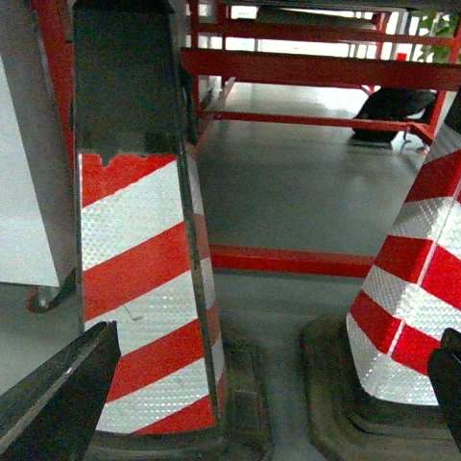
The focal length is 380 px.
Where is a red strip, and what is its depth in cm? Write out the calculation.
Location: (128, 276)
Opposite edges: (84, 297), (186, 246)
Size in the image = √((186 − 84)² + (297 − 246)²) = 114 px
Actual size ≈ 13.5 cm
Distance from the camera = focal length × actual size / size in the image = 380 × 13.5 / 114 = 45.0 cm
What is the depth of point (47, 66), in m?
0.717
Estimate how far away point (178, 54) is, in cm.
37.1
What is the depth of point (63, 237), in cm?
82.8
